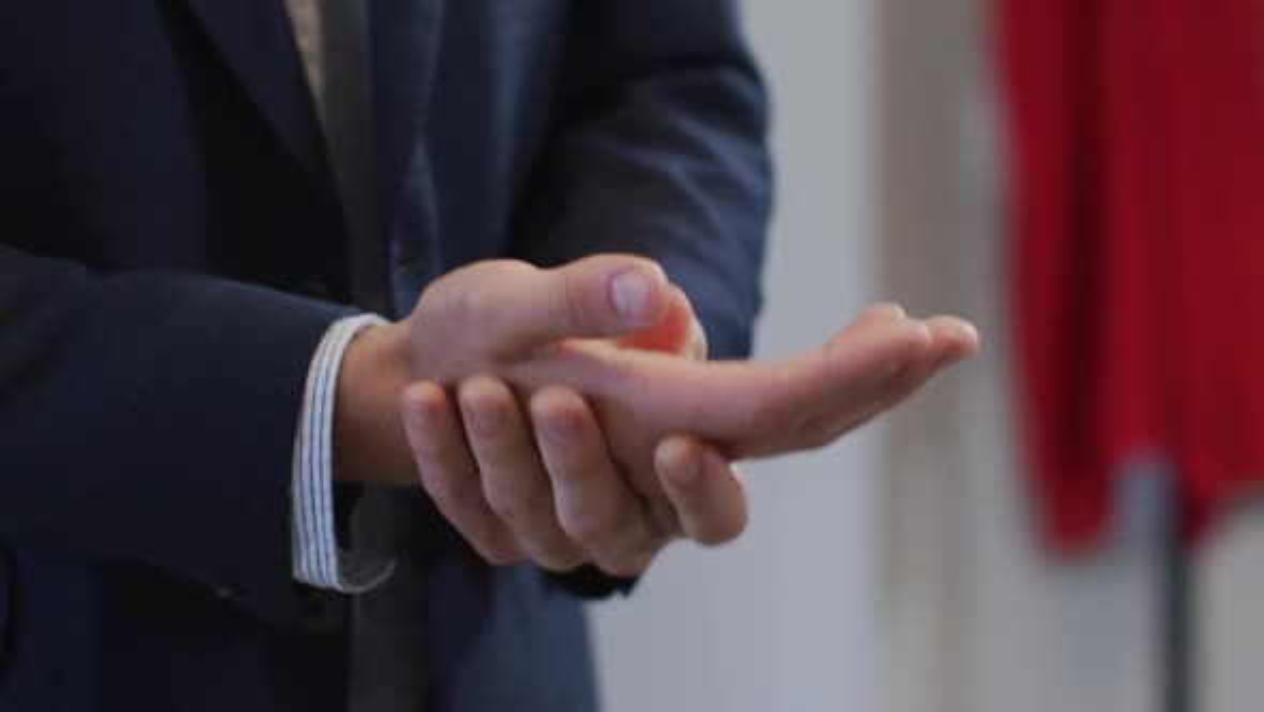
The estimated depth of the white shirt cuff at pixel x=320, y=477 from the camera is 0.75 m.
